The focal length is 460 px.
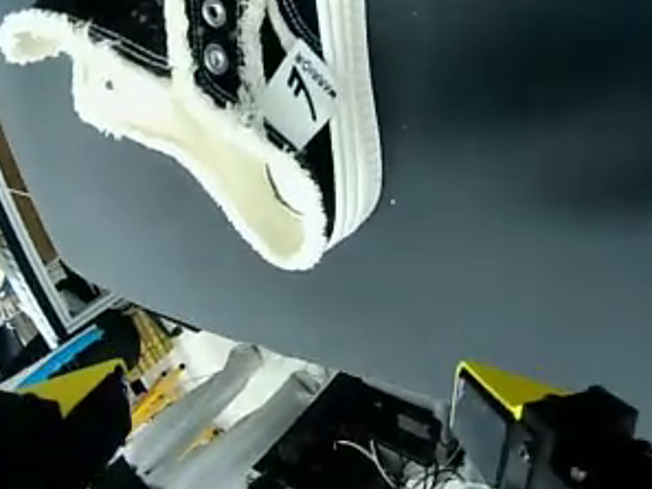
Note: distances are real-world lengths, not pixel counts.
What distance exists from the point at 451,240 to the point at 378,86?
0.285 feet

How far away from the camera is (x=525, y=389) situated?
0.286 feet

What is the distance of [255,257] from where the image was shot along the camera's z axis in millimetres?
342

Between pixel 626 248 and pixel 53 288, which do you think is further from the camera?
pixel 53 288

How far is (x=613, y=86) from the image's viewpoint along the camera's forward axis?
15.0 centimetres

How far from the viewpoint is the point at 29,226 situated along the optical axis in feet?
3.953

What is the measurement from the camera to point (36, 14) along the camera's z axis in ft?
0.366

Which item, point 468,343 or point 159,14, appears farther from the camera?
point 468,343

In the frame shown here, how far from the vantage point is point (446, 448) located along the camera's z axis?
106.7 cm

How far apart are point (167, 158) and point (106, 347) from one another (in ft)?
5.659

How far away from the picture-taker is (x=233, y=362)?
1.961m

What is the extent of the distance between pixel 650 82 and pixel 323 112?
5.46 inches

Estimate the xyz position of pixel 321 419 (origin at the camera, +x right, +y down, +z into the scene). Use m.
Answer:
(-0.006, 0.568, 1.416)

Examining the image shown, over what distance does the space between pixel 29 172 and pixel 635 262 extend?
29.32 inches

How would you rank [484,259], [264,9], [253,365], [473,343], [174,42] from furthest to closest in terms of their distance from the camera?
1. [253,365]
2. [473,343]
3. [484,259]
4. [264,9]
5. [174,42]

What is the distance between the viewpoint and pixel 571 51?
153 mm

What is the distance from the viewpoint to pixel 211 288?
1.334 ft

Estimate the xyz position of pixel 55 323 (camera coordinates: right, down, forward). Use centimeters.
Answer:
(-86.2, 27.9, 129.8)

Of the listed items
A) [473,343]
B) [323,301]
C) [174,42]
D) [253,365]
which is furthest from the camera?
[253,365]

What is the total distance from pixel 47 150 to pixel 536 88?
1.853ft

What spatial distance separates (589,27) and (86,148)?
0.457m

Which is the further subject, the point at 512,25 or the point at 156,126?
the point at 156,126

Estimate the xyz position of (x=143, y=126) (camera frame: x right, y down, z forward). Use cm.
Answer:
(-8.7, -5.6, 20.3)
